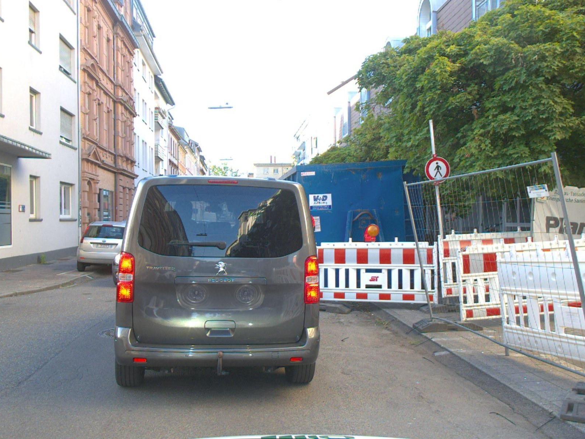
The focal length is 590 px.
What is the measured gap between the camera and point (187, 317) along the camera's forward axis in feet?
16.1

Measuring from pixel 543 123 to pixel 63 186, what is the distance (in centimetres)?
1976

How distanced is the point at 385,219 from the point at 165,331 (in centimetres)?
761

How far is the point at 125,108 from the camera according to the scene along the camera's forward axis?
112 ft

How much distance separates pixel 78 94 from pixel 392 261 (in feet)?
64.4

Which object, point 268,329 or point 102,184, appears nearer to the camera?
point 268,329

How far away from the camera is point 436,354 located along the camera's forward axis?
23.2 feet

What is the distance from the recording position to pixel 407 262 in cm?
1003

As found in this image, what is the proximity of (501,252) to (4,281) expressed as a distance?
39.5 feet

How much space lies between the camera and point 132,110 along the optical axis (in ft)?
117

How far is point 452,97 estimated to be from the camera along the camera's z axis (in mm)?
11444

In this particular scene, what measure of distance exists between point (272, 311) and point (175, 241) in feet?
3.28

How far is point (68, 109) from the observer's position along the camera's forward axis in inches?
940

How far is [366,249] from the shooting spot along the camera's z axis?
1026 cm

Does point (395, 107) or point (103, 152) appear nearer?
point (395, 107)

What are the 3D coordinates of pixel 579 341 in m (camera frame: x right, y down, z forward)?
(2.67, 1.08, 5.59)

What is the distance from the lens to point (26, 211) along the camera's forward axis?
19.0 meters

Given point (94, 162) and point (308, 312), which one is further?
point (94, 162)

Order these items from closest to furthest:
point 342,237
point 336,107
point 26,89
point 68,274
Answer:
point 342,237 → point 68,274 → point 26,89 → point 336,107

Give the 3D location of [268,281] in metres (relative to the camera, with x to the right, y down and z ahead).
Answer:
(-0.21, 0.50, 4.98)

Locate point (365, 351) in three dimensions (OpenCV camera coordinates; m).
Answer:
(0.89, 1.52, 7.19)

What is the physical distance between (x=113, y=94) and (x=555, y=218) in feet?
89.2

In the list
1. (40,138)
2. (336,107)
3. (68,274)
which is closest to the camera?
(68,274)
